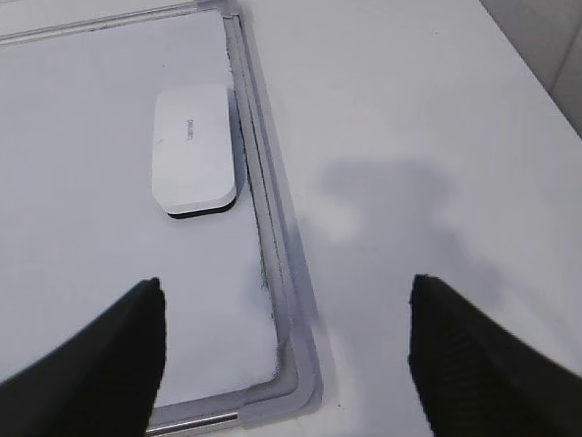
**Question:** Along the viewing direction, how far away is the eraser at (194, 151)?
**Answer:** 37.5 cm

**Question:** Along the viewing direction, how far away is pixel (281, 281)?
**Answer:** 32.6 cm

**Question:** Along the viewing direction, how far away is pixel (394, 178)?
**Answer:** 38.2 cm

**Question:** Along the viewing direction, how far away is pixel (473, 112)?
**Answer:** 41.7 cm

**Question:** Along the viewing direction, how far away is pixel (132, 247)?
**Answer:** 35.7 cm

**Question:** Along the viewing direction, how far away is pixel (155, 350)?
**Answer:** 11.4 cm

